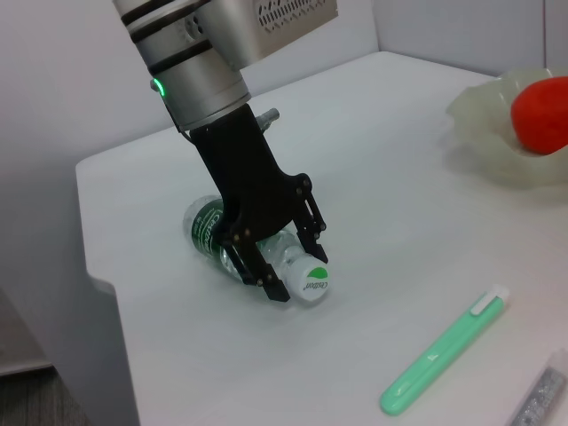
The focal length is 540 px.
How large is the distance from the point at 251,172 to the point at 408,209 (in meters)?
0.203

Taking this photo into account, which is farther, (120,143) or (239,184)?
(120,143)

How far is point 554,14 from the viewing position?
2.149ft

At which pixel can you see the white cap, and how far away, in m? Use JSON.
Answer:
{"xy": [310, 281], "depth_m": 0.418}

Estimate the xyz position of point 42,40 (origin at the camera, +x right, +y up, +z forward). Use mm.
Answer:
(-381, 267, 834)

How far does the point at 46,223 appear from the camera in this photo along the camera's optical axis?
945mm

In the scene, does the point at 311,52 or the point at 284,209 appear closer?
the point at 284,209

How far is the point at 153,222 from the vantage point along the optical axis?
64.2cm

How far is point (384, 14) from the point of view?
3.238 feet

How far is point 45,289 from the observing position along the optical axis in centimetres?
99.4

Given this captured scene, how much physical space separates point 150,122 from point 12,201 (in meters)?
0.262

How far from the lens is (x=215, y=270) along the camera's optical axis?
0.519 meters

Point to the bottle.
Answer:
(208, 226)

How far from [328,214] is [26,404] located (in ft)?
4.717

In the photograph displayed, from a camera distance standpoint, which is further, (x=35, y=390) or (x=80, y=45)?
(x=35, y=390)

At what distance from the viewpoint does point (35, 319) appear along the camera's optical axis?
101.3 cm

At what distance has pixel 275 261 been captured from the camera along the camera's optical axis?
432 millimetres

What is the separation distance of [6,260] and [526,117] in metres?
0.855

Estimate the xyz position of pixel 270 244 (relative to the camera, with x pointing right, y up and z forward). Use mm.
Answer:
(-16, -25, 436)
